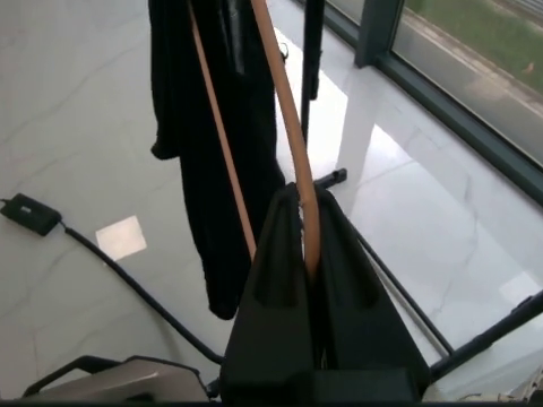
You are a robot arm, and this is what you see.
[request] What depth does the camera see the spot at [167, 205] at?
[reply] 1.4m
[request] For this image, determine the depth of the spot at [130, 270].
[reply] 1.2m
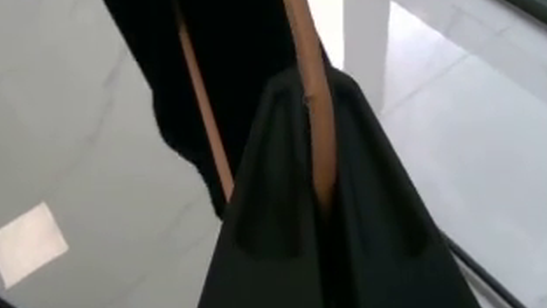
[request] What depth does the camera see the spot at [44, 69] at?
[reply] 1.6m
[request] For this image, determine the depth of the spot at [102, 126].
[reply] 1.5m
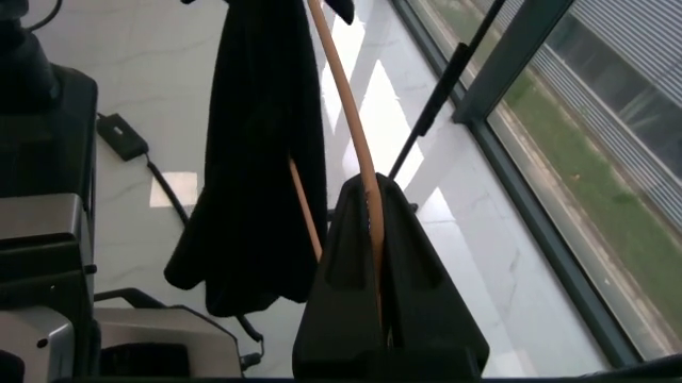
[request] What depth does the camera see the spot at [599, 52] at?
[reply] 1.3m
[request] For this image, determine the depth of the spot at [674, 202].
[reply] 1.1m
